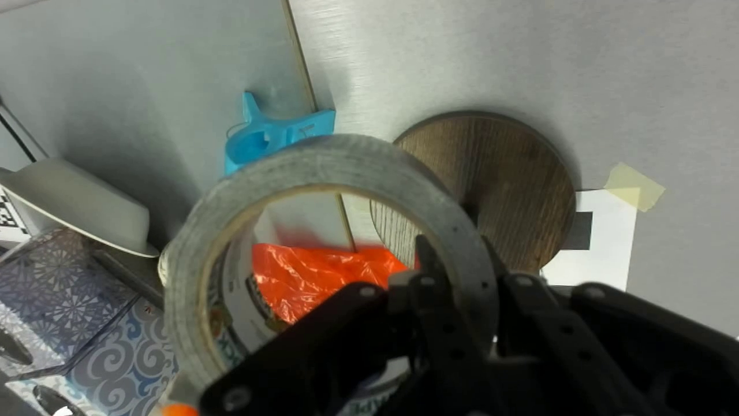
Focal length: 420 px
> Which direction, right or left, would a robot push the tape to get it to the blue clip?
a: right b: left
b
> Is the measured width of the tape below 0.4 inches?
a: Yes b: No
b
